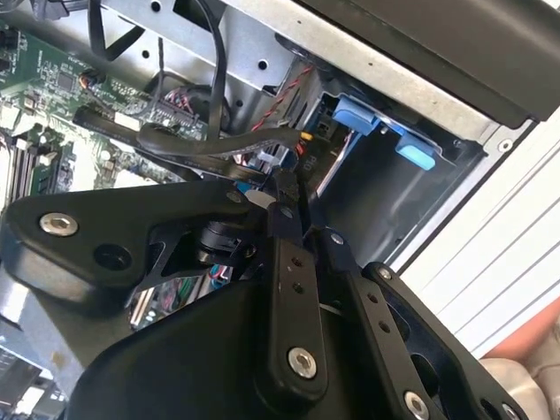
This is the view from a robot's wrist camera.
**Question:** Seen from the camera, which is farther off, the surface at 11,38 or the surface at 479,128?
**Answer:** surface at 11,38

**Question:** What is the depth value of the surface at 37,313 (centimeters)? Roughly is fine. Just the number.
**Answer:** 6

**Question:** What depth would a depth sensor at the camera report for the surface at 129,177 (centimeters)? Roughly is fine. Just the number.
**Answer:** 31

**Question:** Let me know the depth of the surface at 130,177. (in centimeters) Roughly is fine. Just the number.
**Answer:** 31

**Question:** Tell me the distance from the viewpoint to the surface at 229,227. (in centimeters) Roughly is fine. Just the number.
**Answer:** 10

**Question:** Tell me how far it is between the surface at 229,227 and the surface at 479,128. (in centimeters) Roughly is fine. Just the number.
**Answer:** 10

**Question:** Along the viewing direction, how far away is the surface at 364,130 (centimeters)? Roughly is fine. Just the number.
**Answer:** 14

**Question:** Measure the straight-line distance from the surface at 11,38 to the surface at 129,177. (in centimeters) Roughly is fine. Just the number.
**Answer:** 13

